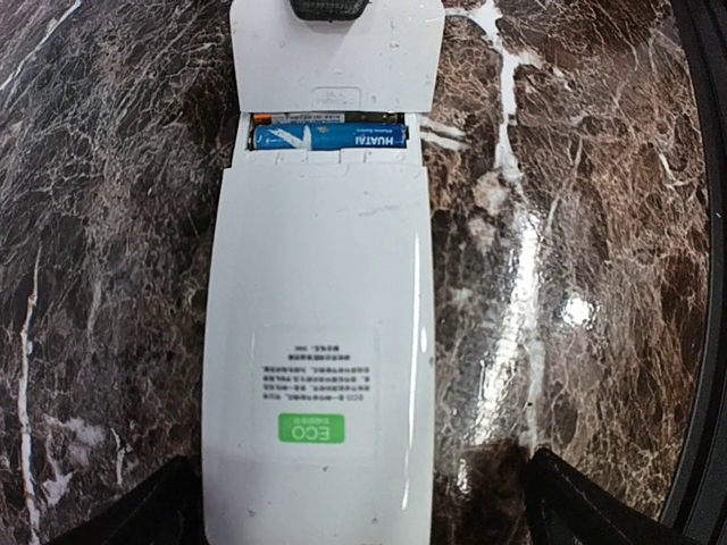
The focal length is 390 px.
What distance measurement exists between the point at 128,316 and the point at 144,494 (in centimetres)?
5.6

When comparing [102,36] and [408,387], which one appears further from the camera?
[102,36]

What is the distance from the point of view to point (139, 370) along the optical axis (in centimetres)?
10.3

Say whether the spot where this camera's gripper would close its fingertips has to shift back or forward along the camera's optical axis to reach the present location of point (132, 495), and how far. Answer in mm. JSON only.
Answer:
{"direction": "back", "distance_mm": 24}

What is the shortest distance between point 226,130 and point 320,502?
11.3cm

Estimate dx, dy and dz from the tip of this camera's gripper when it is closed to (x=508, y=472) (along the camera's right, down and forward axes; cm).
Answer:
(4.1, 0.2, 0.3)

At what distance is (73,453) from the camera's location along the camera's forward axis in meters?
0.096

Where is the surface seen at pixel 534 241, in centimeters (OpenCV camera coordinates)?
(5.5, -1.0, 10.9)

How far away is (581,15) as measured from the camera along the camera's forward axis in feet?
0.436

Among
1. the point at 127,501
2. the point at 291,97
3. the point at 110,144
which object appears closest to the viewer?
the point at 127,501

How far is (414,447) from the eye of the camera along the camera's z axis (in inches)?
3.21

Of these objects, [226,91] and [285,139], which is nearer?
[285,139]

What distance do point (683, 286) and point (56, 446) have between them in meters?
0.226

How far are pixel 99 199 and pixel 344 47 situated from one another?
0.096m

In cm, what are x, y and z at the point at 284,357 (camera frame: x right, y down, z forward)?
(-1.6, 1.9, 8.6)

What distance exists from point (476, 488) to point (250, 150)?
113mm

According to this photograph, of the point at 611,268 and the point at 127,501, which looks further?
the point at 611,268

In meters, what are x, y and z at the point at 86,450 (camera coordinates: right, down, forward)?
(-0.086, 0.057, 0.097)

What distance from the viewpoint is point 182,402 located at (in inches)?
3.96

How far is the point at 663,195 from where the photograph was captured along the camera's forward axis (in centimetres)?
11.3

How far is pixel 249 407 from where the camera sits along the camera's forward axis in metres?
0.083

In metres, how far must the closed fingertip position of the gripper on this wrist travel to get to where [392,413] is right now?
0.025

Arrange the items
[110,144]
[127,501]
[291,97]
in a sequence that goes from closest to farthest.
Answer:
1. [127,501]
2. [291,97]
3. [110,144]

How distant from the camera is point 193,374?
0.102 meters

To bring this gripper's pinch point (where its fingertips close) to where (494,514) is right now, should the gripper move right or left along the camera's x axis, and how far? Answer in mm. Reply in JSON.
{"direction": "right", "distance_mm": 38}

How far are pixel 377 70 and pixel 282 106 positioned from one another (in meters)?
0.028

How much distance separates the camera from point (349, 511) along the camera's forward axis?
3.06 inches
